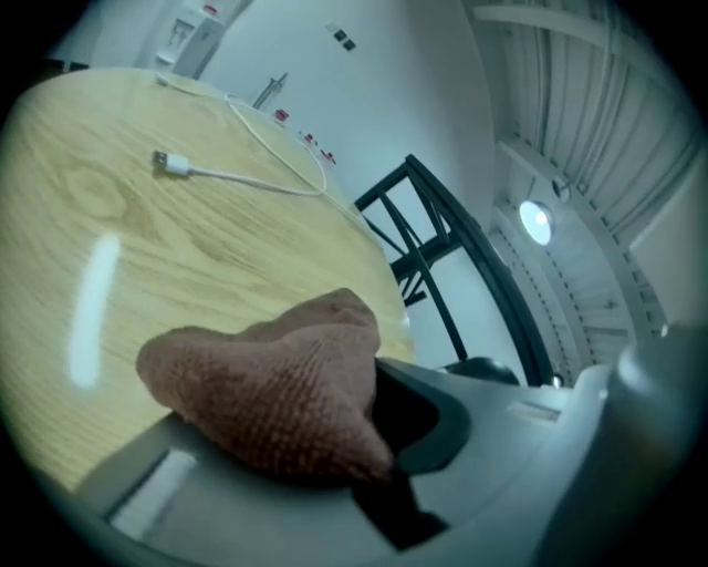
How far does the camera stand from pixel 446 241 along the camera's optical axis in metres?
1.31

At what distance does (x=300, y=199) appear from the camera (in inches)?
7.35

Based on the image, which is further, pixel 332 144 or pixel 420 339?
pixel 420 339

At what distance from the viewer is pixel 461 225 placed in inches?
18.93

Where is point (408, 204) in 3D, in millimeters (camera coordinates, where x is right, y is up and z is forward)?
(792, 1060, 2318)

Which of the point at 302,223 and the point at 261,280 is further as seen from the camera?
the point at 302,223

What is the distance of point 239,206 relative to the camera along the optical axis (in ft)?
0.35

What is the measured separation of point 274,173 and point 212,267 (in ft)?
0.49

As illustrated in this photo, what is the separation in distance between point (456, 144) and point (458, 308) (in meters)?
3.78

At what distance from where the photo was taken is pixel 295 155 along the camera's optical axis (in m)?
0.24

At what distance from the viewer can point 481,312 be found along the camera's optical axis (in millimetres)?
3670

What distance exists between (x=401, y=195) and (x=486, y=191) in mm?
1855

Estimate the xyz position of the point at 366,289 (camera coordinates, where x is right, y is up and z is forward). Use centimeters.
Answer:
(1.4, -1.9, 21.3)

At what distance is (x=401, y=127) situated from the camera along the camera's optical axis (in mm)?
1402

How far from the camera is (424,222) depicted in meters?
2.74

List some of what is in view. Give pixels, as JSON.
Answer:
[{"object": "cable", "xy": [173, 165]}, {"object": "cloth", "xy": [278, 389]}]

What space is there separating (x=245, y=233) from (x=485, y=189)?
12.043 feet

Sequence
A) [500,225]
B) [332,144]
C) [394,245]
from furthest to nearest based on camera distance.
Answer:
[500,225] → [332,144] → [394,245]
